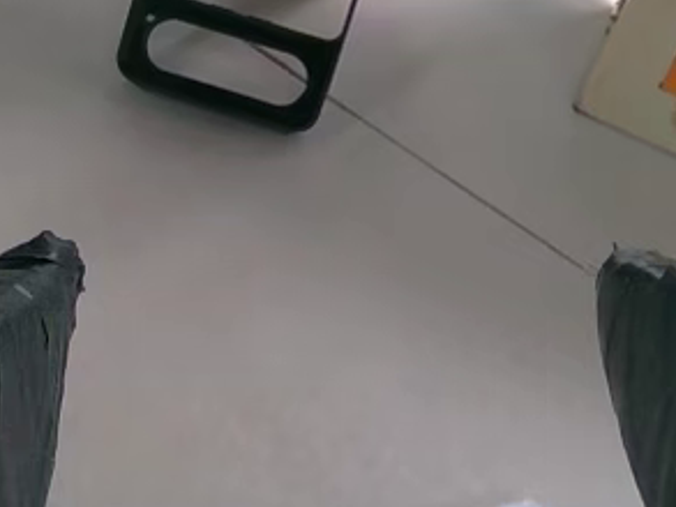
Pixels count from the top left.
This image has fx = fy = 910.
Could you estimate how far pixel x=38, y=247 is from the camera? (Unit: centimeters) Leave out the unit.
8.9
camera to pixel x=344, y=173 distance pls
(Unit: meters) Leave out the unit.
0.339
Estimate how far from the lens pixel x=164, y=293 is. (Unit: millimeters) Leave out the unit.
274
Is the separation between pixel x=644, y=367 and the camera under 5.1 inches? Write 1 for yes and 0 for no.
1
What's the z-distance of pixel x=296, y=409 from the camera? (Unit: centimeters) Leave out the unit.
26.0
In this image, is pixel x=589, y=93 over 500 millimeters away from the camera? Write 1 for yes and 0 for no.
0
